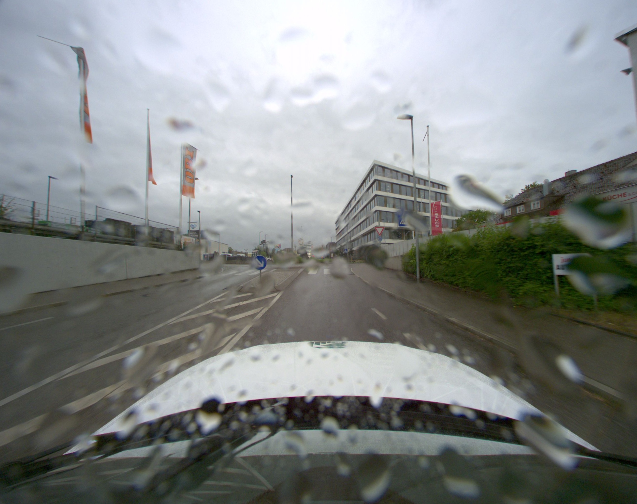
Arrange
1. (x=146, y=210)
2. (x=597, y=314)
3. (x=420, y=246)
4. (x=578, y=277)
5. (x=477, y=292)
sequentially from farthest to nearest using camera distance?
1. (x=146, y=210)
2. (x=420, y=246)
3. (x=477, y=292)
4. (x=578, y=277)
5. (x=597, y=314)

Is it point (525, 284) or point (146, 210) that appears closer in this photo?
point (525, 284)

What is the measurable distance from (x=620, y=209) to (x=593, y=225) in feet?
2.14

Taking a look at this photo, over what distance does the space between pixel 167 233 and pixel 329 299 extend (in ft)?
50.0

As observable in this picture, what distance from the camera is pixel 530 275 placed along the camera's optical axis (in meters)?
5.63

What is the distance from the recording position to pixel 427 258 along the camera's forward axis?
11.0 m

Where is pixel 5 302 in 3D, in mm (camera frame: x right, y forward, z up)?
(-9335, 7014, -1505)

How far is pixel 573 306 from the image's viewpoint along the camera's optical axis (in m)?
5.30

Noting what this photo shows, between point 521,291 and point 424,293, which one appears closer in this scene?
point 521,291

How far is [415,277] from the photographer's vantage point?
11850mm

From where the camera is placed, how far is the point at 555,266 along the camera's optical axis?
17.3ft

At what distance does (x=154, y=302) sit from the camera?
7.04 meters

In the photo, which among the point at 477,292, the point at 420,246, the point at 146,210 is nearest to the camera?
the point at 477,292

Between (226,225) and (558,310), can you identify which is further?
(226,225)

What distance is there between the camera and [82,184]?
1063 centimetres

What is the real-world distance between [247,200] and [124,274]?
8.12 metres

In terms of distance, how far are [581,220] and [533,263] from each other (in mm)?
2290

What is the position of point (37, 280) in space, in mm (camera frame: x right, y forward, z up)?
(-9835, 8214, -1012)

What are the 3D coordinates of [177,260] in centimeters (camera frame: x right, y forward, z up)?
(-1035, 1695, -69)

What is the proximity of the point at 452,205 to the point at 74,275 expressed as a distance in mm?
89709

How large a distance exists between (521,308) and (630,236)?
2899mm

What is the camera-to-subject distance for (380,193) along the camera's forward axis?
11.8 meters

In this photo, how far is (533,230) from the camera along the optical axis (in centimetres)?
578
